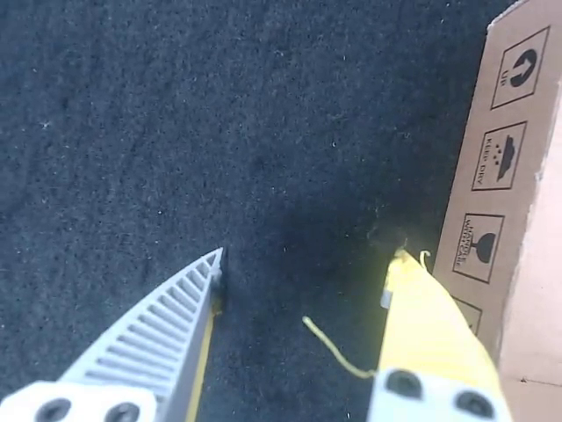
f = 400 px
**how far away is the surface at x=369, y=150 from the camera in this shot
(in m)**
The camera is 0.165 metres from the surface at x=369, y=150.

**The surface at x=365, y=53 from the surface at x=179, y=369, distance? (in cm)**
They're about 13.7 centimetres apart.

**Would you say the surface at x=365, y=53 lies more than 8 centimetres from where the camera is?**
yes

